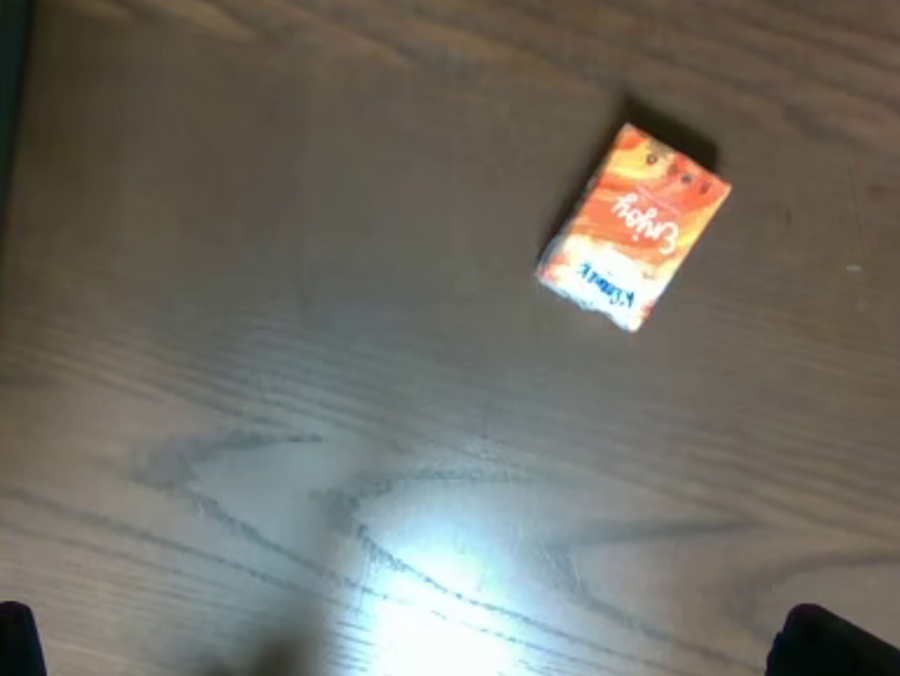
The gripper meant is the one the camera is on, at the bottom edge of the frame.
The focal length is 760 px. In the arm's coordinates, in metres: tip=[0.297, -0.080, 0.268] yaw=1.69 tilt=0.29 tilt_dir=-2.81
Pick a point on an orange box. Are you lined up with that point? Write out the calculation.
Orange box: at (655, 197)
Where the gripper would land: (437, 349)
Gap right in the picture ≈ 0.091 m
Gap up in the picture ≈ 0.071 m
Picture right, in the arm's axes = (cos(yaw), sin(yaw)) = (cos(1.69), sin(1.69)) = (-0.119, 0.993)
Picture up, in the arm's axes = (-sin(yaw), cos(yaw)) = (-0.993, -0.119)
Move = gap right * picture right + gap up * picture up = 0.091 * (-0.119, 0.993) + 0.071 * (-0.993, -0.119) = (-0.081, 0.082) m
Target = tip + move = (0.297, -0.080) + (-0.081, 0.082) = (0.216, 0.002) m
Length of the move = sqrt((-0.081)^2 + 0.082^2) = 0.115 m
Lined up (within 0.02 m)? 0.115 >= 0.02, so no
